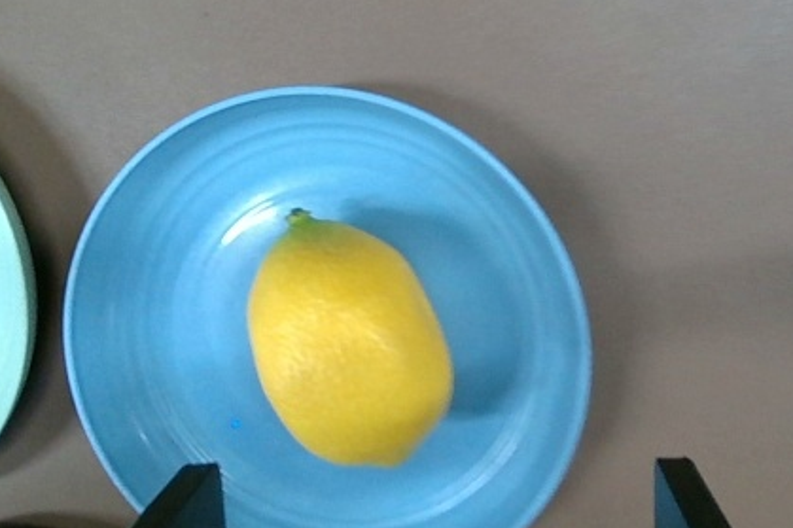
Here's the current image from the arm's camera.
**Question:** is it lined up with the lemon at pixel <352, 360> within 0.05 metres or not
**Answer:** yes

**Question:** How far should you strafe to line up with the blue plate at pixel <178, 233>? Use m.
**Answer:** left by 0.107 metres

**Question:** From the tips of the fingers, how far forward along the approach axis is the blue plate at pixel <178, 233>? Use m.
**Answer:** 0.122 metres

